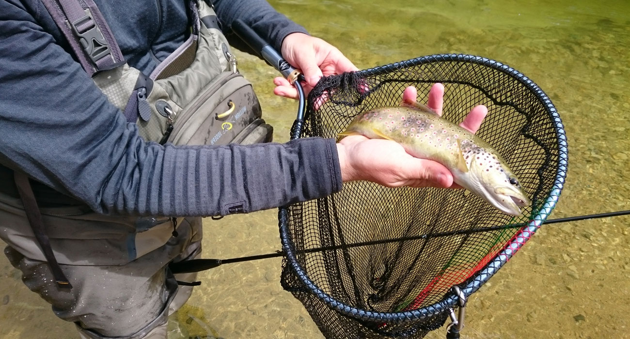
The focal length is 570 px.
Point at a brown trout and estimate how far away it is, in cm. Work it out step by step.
Pixel: (445, 151)
Edges: (365, 111), (529, 202)
Apparent size = sqrt((529 - 365)^2 + (202 - 111)^2) = 188 px
Physical size: about 24.9 cm
Depth = focal length * physical size / apparent size = 570 * 24.9 / 188 = 75.5 cm
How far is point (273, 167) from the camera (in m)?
0.613
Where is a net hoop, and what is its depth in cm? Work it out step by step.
Pixel: (497, 258)
Edges: (344, 314), (548, 97)
Apparent size = sqrt((548 - 344)^2 + (314 - 97)^2) = 298 px
Physical size: about 32.5 cm
Depth = focal length * physical size / apparent size = 570 * 32.5 / 298 = 62.2 cm
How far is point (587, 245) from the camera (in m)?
1.150
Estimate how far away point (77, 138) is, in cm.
54.2
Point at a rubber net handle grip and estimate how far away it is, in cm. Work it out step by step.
Pixel: (262, 48)
Edges: (233, 22), (294, 74)
Apparent size = sqrt((294 - 233)^2 + (74 - 22)^2) = 80 px
Physical size: about 12.2 cm
Depth = focal length * physical size / apparent size = 570 * 12.2 / 80 = 86.9 cm
